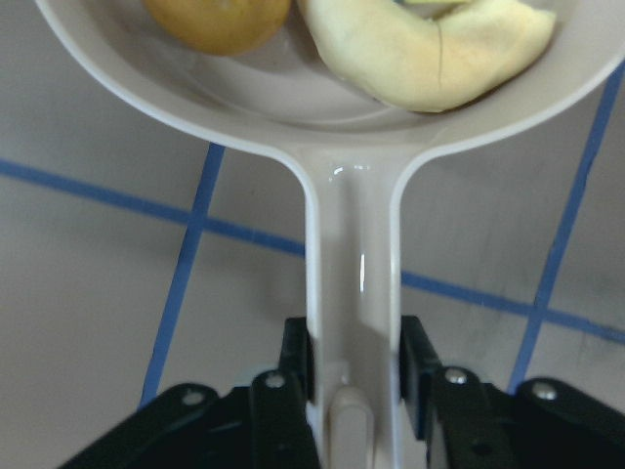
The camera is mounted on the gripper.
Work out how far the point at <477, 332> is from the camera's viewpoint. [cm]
31.0 cm

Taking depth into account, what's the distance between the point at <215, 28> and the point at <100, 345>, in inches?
8.4 in

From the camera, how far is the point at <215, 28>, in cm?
18.4 cm

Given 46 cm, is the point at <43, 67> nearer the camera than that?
yes

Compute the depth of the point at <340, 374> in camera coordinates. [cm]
15.6 cm

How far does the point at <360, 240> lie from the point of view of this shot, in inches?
6.2 in

